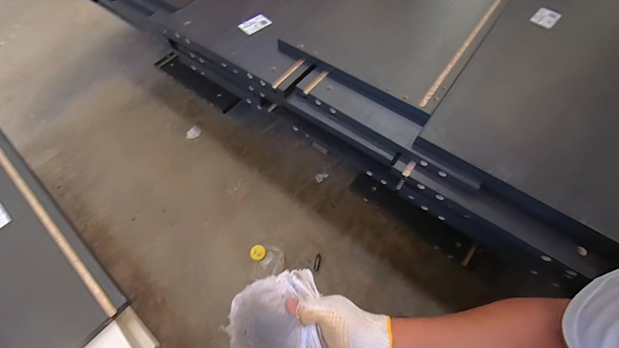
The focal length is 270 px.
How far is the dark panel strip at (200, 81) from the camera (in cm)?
85.4
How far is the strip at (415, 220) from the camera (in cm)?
66.0
